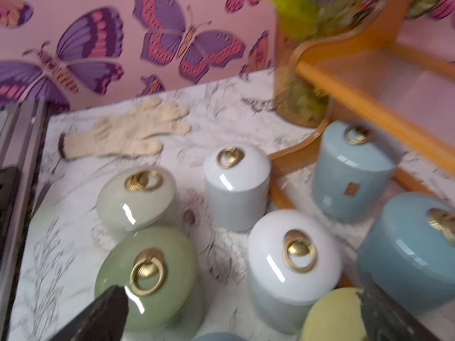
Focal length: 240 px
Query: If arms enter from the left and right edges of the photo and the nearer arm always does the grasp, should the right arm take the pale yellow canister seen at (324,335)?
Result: Yes.
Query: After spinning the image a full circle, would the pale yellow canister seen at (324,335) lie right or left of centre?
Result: Right.
